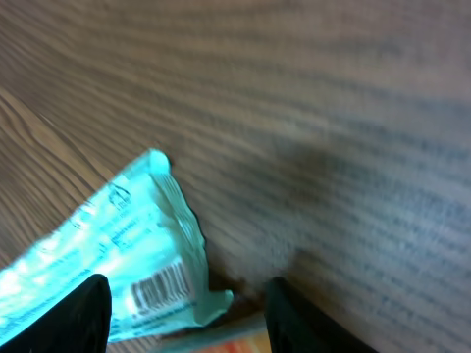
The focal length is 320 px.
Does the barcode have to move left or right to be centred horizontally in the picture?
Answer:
right
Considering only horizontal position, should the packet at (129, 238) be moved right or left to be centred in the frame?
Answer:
right
